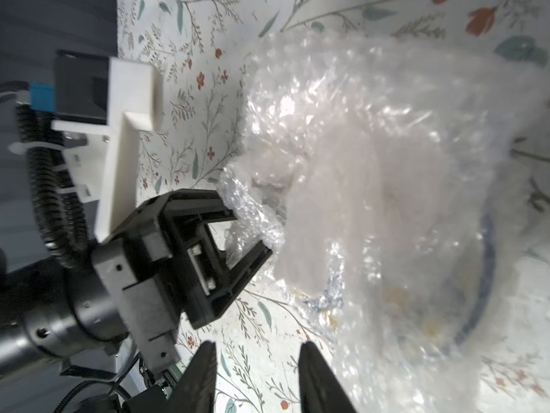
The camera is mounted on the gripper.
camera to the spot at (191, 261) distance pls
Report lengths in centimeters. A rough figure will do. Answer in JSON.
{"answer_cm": 13}
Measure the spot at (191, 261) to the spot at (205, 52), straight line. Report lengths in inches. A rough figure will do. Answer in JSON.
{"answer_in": 10}
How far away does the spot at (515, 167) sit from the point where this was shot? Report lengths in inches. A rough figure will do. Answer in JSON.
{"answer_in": 5}
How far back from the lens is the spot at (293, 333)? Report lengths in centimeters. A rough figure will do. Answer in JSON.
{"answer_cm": 23}
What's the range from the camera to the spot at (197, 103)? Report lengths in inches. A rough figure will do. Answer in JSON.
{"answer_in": 12}
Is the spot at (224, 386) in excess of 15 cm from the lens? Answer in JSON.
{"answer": true}
